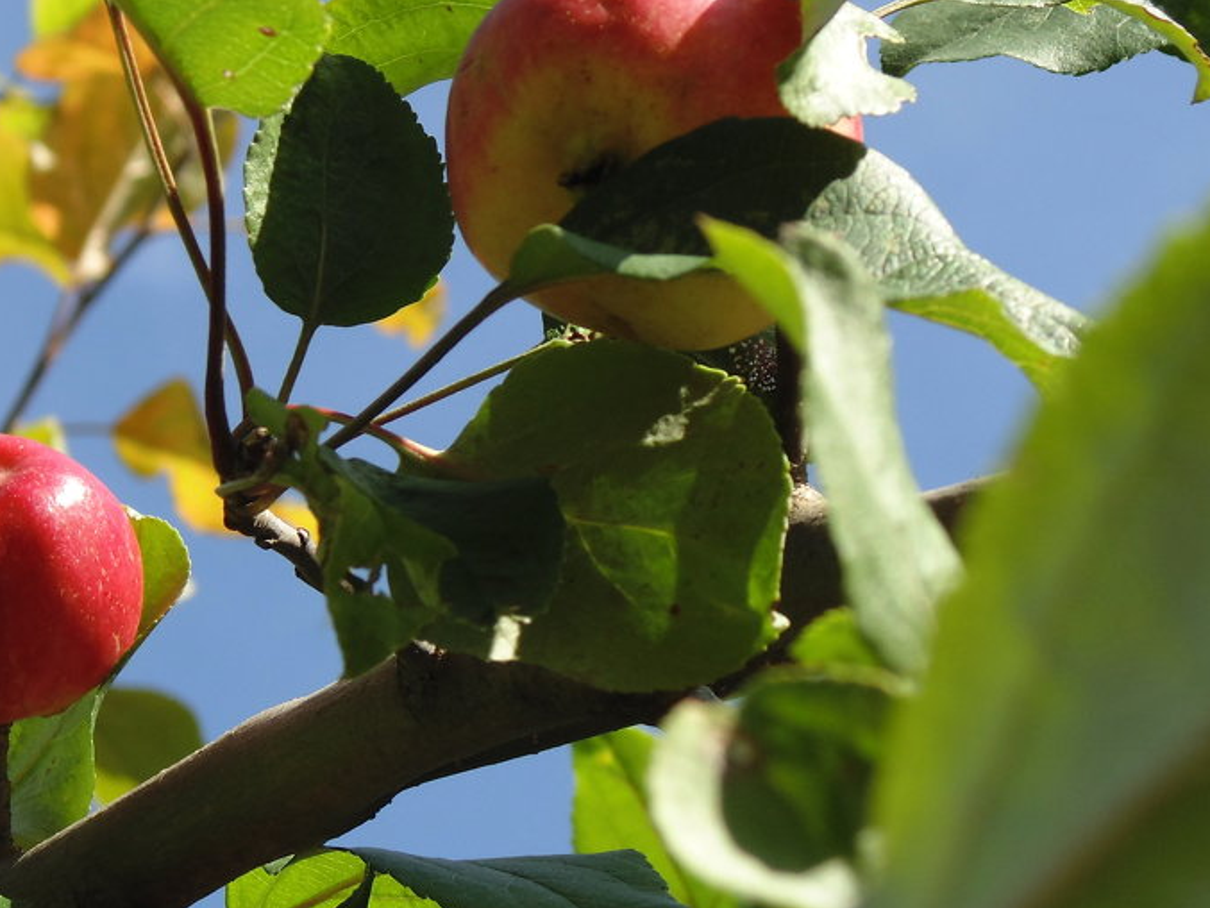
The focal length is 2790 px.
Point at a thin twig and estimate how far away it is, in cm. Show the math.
Location: (424, 363)
Edges: (329, 447), (510, 288)
Apparent size = sqrt((510 - 329)**2 + (447 - 288)**2) = 241 px
Actual size ~ 3.4 cm
Depth = focal length * actual size / apparent size = 2790 * 3.4 / 241 = 39.4 cm
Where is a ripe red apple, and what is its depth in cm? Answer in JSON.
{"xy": [613, 109], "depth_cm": 39.0}
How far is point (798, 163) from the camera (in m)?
0.366
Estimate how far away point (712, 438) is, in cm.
38.1
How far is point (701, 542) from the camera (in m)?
0.380
